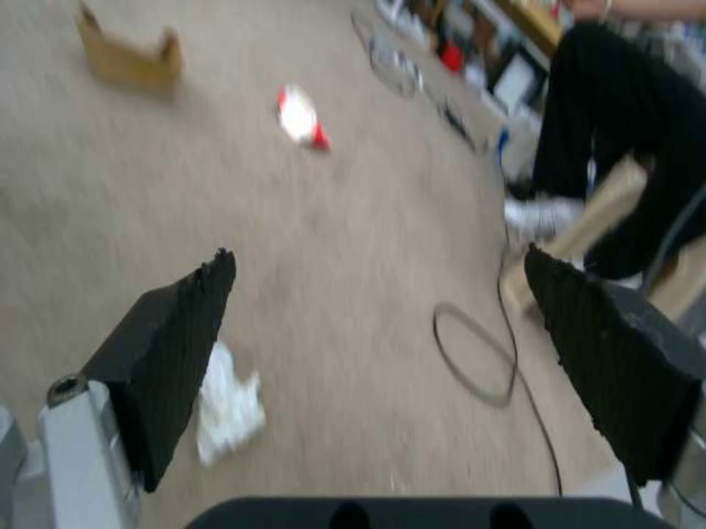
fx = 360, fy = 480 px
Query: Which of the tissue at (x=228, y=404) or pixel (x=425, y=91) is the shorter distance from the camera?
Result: tissue at (x=228, y=404)
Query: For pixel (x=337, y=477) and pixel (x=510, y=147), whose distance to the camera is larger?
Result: pixel (x=510, y=147)
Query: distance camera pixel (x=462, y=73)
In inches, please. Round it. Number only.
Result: 141
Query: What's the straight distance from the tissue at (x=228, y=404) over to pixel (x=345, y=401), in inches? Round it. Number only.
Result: 7
